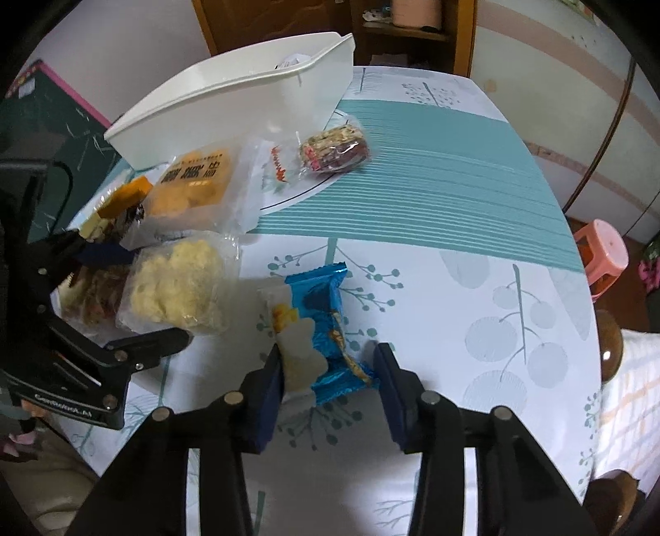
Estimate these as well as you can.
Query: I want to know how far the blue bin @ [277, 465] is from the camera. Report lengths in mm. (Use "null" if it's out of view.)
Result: null
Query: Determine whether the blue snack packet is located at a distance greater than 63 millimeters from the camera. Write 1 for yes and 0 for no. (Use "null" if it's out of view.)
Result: 1
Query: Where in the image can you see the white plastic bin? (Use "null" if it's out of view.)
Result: [231, 107]
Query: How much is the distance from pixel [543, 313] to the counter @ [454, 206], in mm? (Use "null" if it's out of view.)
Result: 99 millimeters
